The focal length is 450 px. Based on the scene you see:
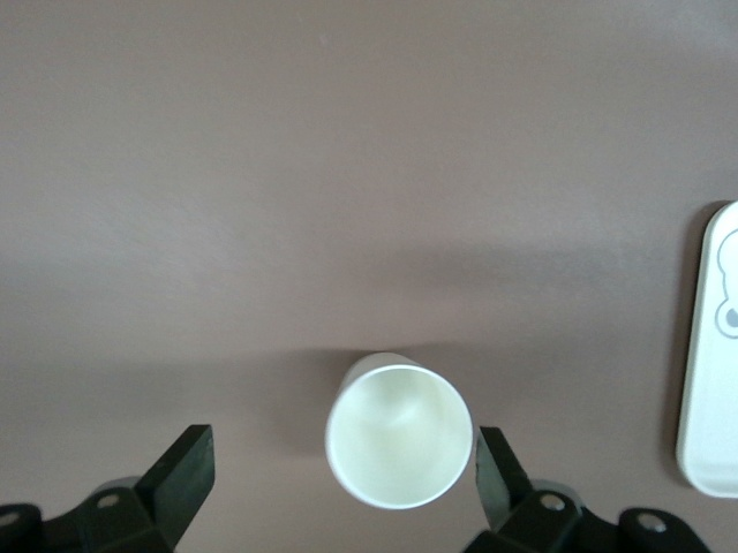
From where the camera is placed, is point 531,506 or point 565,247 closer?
point 531,506

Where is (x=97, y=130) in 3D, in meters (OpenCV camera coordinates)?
(-0.180, -0.099, 0.289)

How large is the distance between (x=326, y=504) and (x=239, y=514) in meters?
0.061

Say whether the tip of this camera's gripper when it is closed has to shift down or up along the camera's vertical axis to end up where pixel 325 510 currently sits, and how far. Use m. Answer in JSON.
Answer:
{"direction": "down", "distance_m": 0.101}

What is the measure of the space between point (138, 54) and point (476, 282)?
272 mm

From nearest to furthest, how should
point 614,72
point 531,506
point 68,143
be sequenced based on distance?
point 531,506 < point 68,143 < point 614,72

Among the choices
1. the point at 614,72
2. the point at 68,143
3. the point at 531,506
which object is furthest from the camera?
the point at 614,72

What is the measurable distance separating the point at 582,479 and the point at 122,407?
0.334 metres

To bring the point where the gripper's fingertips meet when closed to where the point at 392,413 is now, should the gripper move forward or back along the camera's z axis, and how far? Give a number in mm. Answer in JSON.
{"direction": "forward", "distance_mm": 138}

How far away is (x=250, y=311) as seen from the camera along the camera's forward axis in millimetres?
304

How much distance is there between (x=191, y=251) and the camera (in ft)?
0.980

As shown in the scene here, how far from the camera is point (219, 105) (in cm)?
29.5

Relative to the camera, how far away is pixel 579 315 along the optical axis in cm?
32.5

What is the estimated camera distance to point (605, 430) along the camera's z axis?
33.1 cm

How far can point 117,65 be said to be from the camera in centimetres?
28.8

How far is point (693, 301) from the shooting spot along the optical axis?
0.332 metres

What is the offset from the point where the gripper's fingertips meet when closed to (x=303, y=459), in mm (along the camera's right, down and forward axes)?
(-38, 63, 149)

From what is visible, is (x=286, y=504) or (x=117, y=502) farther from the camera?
(x=286, y=504)

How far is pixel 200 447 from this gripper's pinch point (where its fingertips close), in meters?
0.051

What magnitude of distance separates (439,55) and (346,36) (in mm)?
65

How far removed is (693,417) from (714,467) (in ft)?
0.139

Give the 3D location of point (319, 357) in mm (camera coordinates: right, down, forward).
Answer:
(-36, 53, 310)

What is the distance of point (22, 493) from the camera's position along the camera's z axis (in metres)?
0.298

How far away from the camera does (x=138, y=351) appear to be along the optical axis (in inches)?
11.77

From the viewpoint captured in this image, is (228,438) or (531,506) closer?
(531,506)

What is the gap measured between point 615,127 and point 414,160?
0.489 feet

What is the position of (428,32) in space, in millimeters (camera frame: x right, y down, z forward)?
(38, -171, 305)
